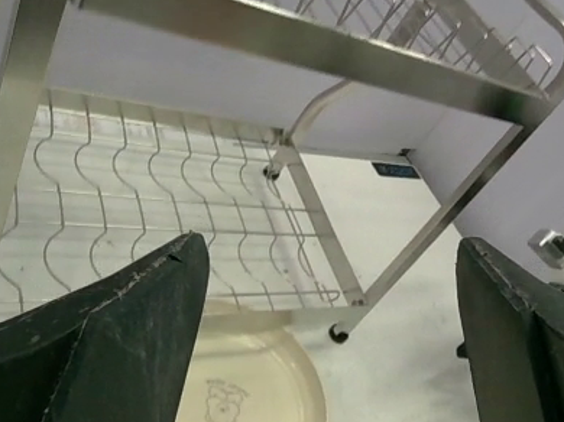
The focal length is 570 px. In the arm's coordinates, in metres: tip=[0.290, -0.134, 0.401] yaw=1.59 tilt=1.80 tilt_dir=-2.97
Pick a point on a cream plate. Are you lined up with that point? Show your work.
Cream plate: pixel (237, 409)
Going straight down, the gripper lands: below the image
Gap right in the image ~ 0.111 m
Gap up in the image ~ 0.198 m
Image right, in the arm's axes = (cos(yaw), sin(yaw)) = (cos(1.59), sin(1.59)) = (-0.019, 1.000)
Image up, in the arm's axes = (-sin(yaw), cos(yaw)) = (-1.000, -0.019)
Move = gap right * image right + gap up * image up = 0.111 * (-0.019, 1.000) + 0.198 * (-1.000, -0.019) = (-0.200, 0.107) m
Target = tip + move = (0.290, -0.134) + (-0.200, 0.107) = (0.090, -0.027) m
Length of the move = sqrt((-0.200)**2 + 0.107**2) = 0.227 m
Lined up (within 0.02 m)? 0.227 >= 0.02, so no
